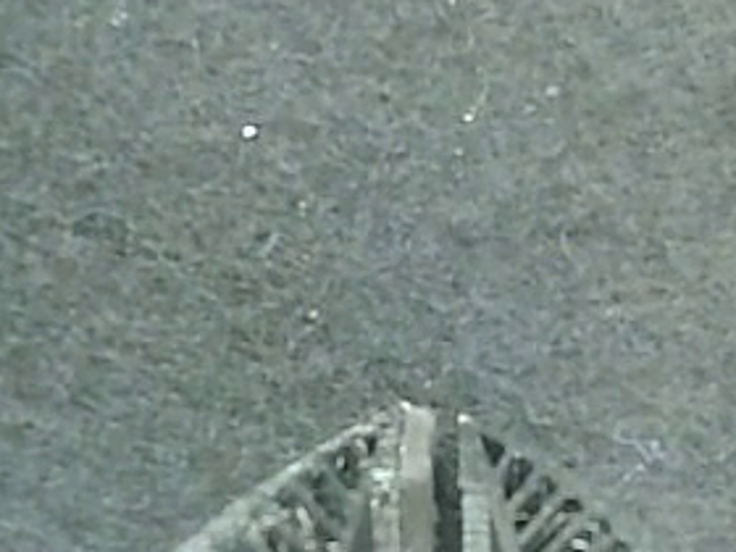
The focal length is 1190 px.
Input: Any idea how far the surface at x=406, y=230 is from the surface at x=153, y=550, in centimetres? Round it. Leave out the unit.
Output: 5
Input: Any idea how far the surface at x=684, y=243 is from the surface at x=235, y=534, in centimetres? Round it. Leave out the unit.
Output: 6
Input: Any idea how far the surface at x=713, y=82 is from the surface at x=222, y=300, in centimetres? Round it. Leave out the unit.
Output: 6
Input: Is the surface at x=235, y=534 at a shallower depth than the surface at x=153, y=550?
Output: yep
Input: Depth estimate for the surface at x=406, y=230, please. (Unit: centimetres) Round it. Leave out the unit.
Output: 14
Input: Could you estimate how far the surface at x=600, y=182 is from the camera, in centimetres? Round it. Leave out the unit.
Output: 14
